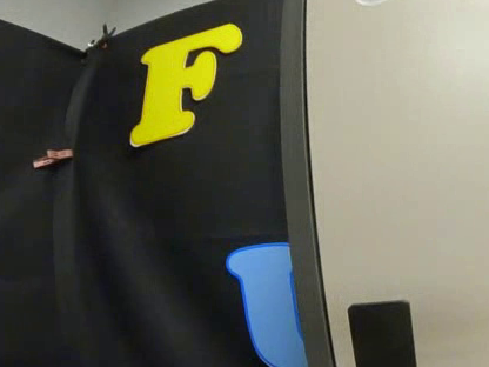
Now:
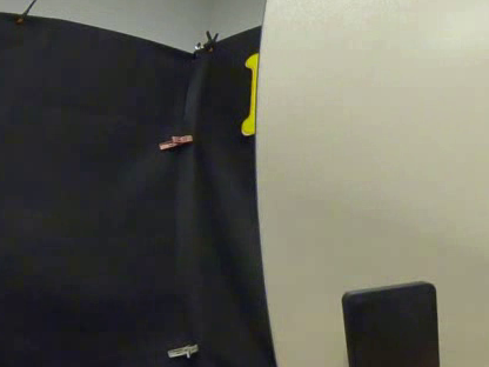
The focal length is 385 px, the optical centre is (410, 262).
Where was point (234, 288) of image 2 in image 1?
[129, 341]
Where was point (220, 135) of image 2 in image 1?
[104, 150]
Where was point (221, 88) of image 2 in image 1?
[110, 93]
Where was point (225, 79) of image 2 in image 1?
[115, 81]
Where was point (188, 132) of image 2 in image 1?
[67, 145]
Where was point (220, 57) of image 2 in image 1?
[113, 55]
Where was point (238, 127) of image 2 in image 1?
[125, 140]
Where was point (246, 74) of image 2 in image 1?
[138, 72]
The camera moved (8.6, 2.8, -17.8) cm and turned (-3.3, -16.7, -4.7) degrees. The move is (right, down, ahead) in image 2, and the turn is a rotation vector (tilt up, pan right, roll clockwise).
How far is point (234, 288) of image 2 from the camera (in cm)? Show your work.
Same point in image 1: (129, 341)
Lens distortion: too large to triangulate
Estimated depth ≈ 102.6 cm
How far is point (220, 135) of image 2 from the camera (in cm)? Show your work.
Same point in image 1: (104, 150)
Lens distortion: too large to triangulate
Estimated depth ≈ 98.7 cm
